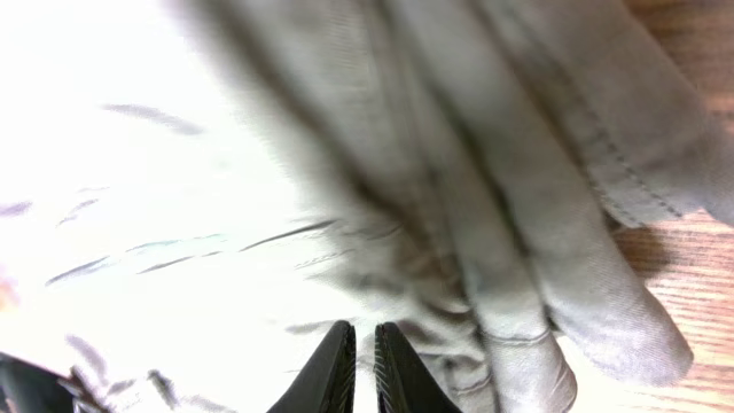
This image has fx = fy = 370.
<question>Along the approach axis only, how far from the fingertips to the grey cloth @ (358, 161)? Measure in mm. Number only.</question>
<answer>34</answer>
